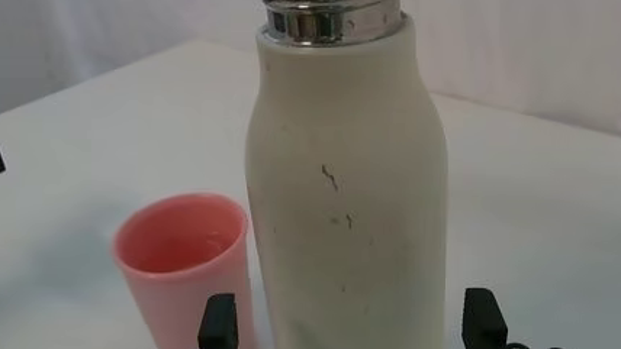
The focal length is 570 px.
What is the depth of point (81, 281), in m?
0.385
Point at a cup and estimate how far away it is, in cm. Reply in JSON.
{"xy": [180, 246], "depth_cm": 32.1}
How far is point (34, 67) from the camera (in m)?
1.040
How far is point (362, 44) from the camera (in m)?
0.154
